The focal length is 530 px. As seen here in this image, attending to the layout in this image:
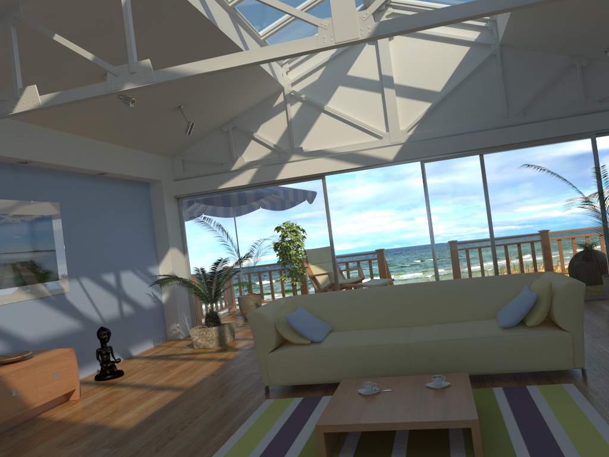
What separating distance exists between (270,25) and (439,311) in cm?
384

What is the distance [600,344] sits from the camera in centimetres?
433

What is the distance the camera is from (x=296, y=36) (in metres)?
6.72

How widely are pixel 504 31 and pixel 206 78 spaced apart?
347 cm

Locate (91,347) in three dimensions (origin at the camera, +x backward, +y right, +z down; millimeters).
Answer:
(-5723, -2307, 1294)

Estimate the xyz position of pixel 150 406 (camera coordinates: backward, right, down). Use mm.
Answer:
(-4144, -1213, 1400)

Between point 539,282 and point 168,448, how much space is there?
2.73 meters

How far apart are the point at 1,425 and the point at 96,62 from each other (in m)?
2.77

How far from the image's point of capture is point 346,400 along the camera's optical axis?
3.02 metres

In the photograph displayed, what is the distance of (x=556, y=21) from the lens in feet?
18.1

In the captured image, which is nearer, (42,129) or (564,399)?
(564,399)

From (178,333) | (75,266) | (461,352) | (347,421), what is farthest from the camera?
(178,333)

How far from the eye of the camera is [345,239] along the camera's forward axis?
44.3 ft

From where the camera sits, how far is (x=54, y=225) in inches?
212

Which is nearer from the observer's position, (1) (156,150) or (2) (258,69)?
(2) (258,69)

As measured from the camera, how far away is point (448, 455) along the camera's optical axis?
2595mm

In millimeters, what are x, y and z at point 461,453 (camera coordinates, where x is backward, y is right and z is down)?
(-2602, 773, 1108)

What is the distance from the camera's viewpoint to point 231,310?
7505 millimetres

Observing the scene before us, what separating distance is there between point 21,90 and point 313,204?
4221mm

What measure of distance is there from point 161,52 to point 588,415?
443cm

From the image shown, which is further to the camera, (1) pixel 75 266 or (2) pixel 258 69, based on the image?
(2) pixel 258 69

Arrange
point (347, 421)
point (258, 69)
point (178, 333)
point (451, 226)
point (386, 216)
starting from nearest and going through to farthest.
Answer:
point (347, 421) → point (258, 69) → point (451, 226) → point (178, 333) → point (386, 216)

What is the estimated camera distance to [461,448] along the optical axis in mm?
2651
